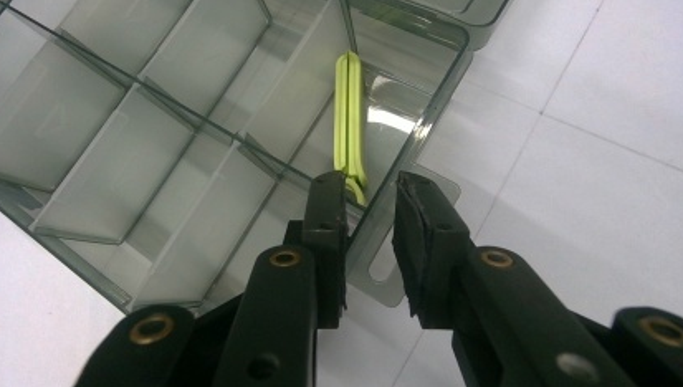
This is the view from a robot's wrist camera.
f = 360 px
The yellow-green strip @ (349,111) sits fourteen centimetres from the camera.
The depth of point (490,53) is fifteen centimetres.
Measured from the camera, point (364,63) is sixteen centimetres away.
